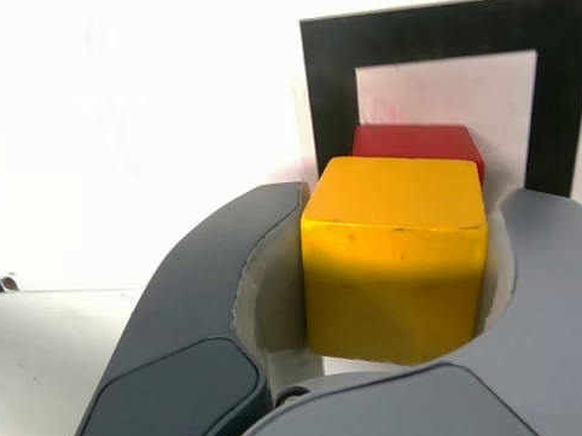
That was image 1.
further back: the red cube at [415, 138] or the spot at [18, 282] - the spot at [18, 282]
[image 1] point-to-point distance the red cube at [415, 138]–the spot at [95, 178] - 13 cm
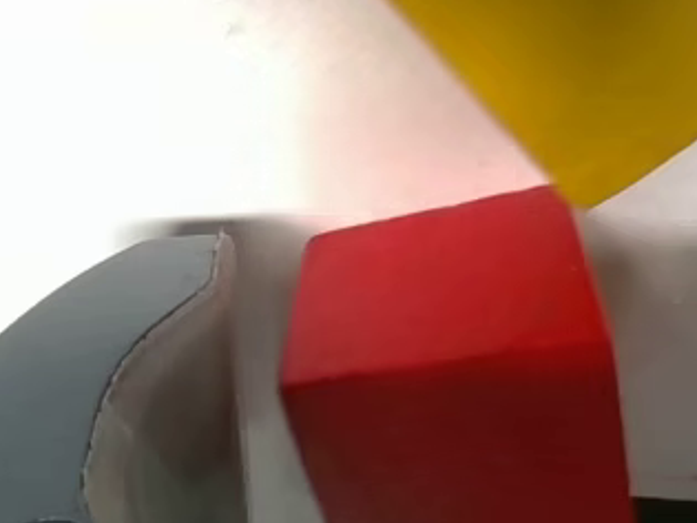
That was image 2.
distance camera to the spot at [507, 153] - 13 cm
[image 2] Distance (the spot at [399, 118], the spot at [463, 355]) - 4 cm
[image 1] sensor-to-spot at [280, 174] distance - 19 cm
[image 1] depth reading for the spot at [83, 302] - 24 cm
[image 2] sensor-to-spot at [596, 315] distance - 11 cm
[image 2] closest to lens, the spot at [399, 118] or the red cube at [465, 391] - the red cube at [465, 391]
